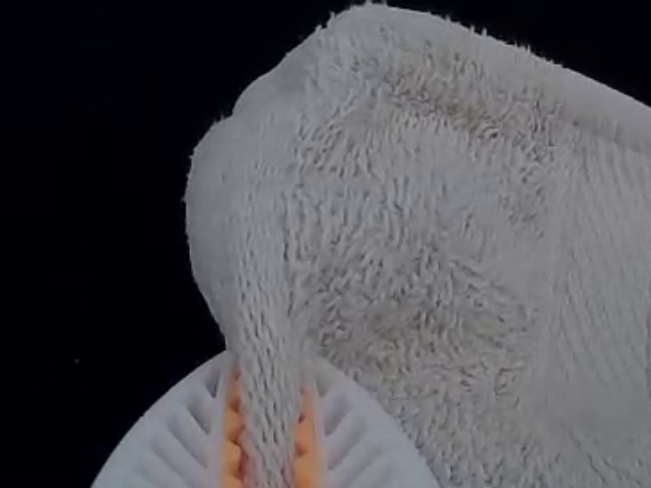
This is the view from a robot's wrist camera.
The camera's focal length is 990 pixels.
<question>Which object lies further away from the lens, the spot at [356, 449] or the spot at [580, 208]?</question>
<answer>spot at [580, 208]</answer>
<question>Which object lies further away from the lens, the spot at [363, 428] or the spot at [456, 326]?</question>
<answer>spot at [456, 326]</answer>
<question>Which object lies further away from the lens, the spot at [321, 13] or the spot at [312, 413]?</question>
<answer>spot at [321, 13]</answer>
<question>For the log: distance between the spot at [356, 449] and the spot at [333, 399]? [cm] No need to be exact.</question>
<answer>1</answer>
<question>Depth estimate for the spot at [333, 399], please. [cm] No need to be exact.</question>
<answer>12</answer>
